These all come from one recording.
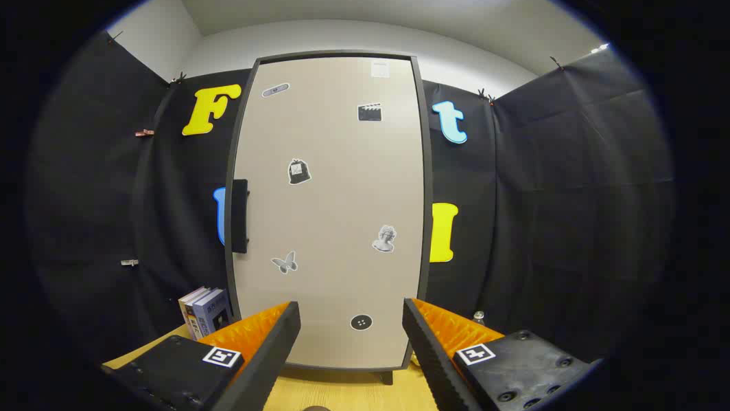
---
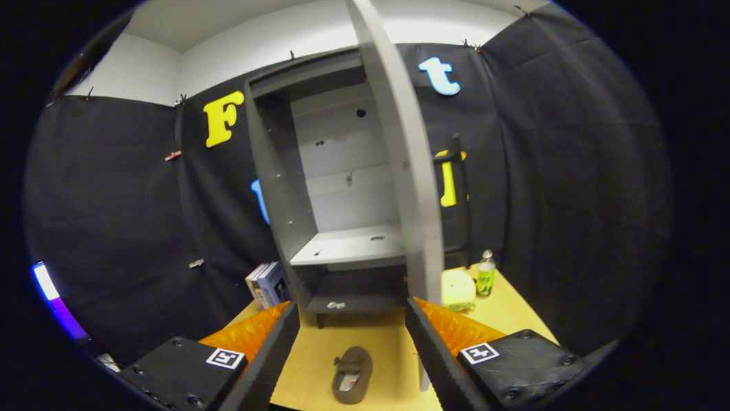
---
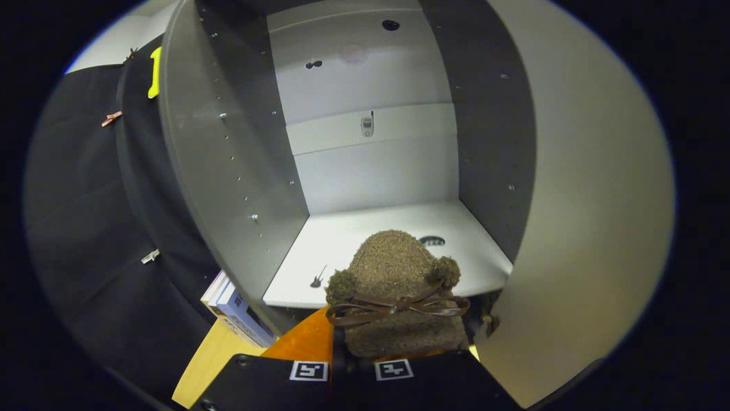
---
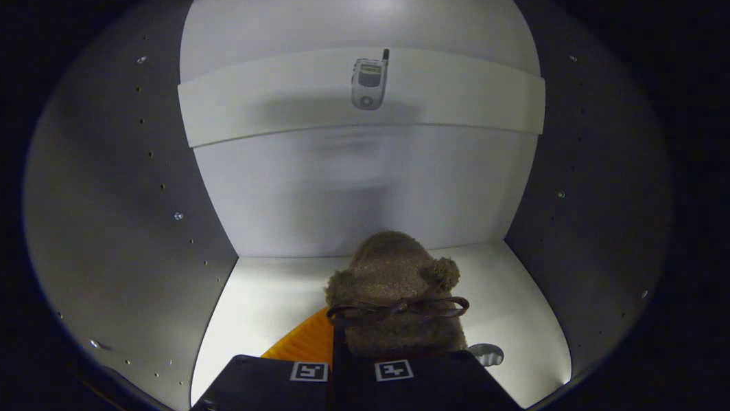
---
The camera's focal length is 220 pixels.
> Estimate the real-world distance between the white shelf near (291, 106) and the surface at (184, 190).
Approximately 124 millimetres
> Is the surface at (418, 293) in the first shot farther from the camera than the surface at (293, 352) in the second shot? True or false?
False
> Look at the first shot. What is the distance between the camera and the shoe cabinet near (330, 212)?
Approximately 385 millimetres
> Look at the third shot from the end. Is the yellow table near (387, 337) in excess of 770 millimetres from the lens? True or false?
False
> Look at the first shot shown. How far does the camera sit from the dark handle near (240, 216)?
Approximately 362 millimetres
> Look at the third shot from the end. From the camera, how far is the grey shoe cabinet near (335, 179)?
Approximately 806 millimetres
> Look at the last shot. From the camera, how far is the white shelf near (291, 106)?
Approximately 143 millimetres
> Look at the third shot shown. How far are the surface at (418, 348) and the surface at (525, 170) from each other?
Approximately 231 millimetres
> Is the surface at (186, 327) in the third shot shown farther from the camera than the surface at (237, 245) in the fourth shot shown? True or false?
True
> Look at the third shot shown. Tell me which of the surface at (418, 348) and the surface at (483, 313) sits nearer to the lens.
The surface at (418, 348)
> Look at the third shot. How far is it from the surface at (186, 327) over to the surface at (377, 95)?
Approximately 1200 millimetres
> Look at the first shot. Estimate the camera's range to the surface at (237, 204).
Approximately 364 millimetres
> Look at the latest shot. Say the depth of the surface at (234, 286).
Approximately 202 millimetres
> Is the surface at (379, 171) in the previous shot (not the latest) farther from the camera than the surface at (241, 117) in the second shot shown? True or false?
False
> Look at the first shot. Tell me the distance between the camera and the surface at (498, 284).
Approximately 875 millimetres
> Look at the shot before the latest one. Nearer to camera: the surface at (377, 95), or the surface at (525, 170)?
The surface at (525, 170)
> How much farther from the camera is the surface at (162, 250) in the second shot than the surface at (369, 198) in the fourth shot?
512 millimetres
